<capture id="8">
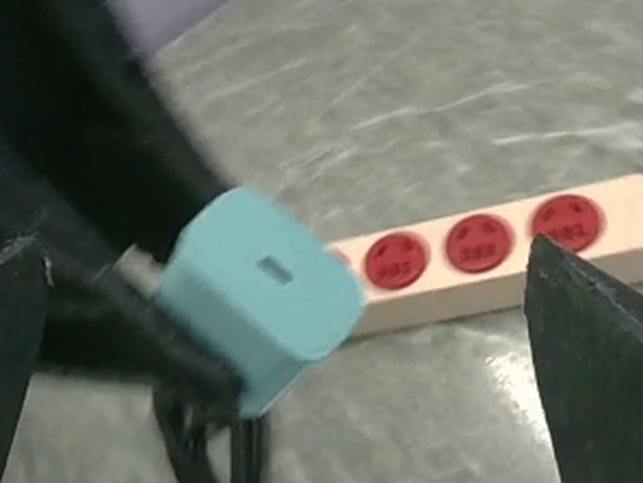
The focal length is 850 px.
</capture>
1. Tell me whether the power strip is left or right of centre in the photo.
Right
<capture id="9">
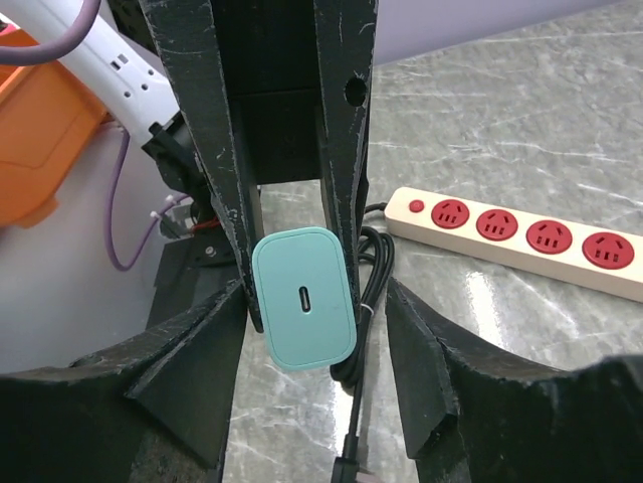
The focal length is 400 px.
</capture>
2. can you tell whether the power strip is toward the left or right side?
Right
